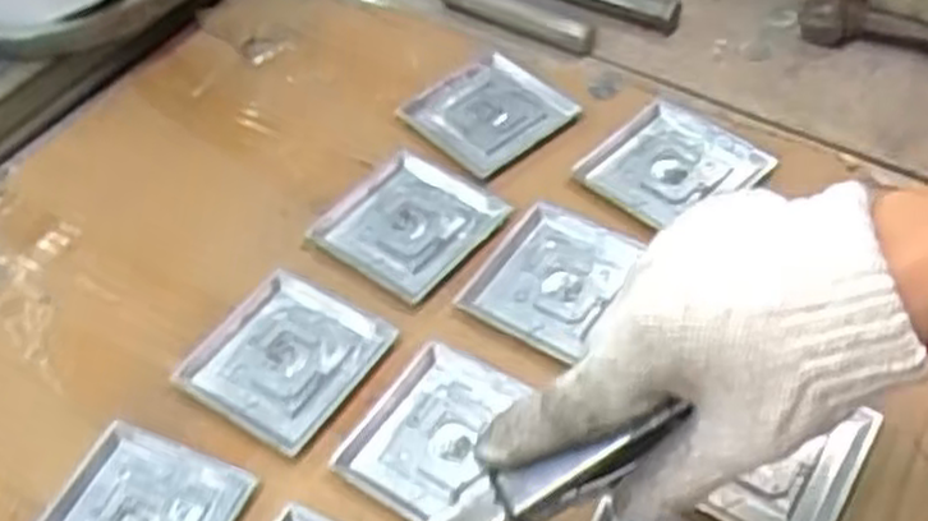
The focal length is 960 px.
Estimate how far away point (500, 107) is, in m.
0.636
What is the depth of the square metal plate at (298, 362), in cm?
52.4
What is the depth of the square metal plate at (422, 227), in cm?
57.9
